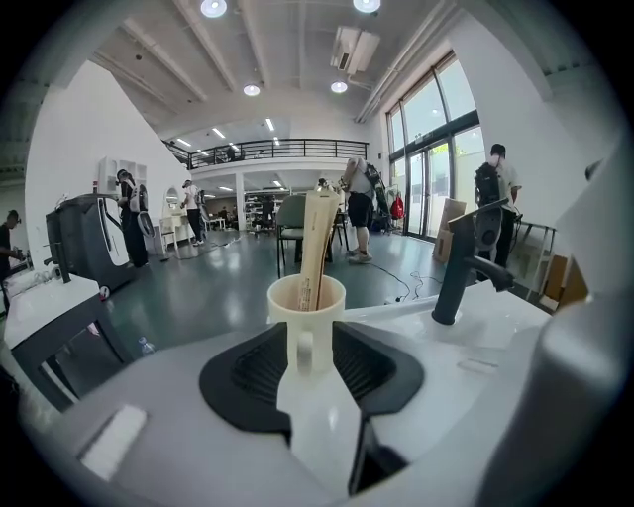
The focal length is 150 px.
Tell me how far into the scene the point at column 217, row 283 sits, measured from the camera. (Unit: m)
1.349 m
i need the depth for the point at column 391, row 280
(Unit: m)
1.397 m
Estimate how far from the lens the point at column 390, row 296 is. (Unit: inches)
43.9 in
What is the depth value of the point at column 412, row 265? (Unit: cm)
177.9 cm
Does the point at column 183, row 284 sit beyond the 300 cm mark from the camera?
No
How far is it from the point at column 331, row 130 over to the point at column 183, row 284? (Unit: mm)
7016 mm
